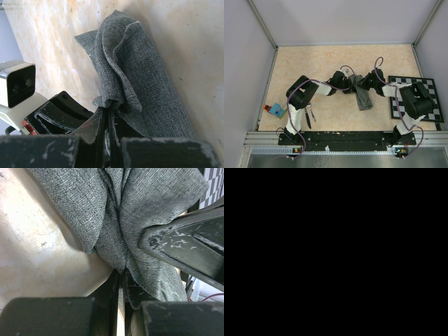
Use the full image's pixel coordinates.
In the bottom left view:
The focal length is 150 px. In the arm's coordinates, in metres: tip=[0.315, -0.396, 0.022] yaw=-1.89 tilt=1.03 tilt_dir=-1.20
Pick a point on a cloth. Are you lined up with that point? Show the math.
Cloth: pixel (85, 207)
Spot straight below the gripper: (120, 271)
Offset right in the picture ~ -0.056 m
Offset up in the picture ~ 0.061 m
Picture right, in the arm's axes = (cos(yaw), sin(yaw)) = (cos(-1.89), sin(-1.89)) = (-0.314, -0.949)
Picture up, in the arm's axes = (-sin(yaw), cos(yaw)) = (0.949, -0.314)
Move = offset right * picture right + offset up * picture up = -0.056 * (-0.314, -0.949) + 0.061 * (0.949, -0.314) = (0.075, 0.034) m
New position = tip + move = (0.315, -0.396) + (0.075, 0.034) = (0.390, -0.362) m
Length of the move = sqrt(0.075**2 + 0.034**2) = 0.082 m
Lined up (within 0.02 m)? 0.082 >= 0.02, so no
